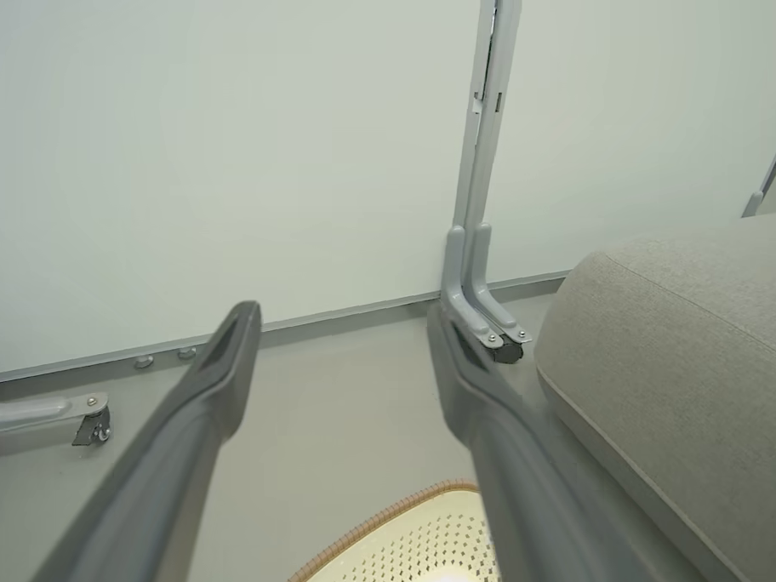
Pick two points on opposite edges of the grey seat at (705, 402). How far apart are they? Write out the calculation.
True span ≈ 43.0 cm
Edges: (705, 230), (705, 575)
Apparent span = 575 - 230 = 345 px
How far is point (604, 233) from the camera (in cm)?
102.4
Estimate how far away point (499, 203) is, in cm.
89.0
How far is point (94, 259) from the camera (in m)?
0.69
